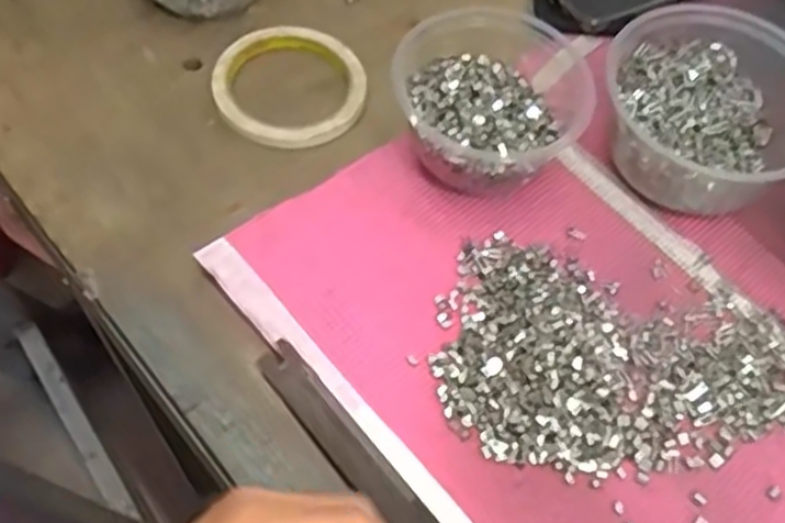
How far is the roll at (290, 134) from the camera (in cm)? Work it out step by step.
Opposite edges: (210, 87), (367, 87)
Real span ≈ 10.3 cm
Span in the image = 367 - 210 = 157 px
Focal length ≈ 800 px
Distance from the camera = focal length * real span / span in the image = 800 * 10.3 / 157 = 52.5 cm
